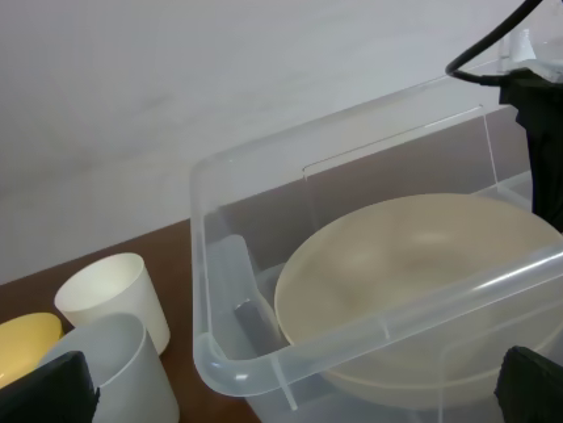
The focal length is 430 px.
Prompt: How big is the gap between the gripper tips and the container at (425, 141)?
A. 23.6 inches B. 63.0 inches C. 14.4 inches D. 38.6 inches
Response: C

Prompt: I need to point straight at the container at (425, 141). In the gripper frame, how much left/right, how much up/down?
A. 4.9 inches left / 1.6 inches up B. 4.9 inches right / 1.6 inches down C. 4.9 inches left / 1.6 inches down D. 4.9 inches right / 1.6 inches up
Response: B

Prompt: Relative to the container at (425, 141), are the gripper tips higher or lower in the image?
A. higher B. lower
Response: B

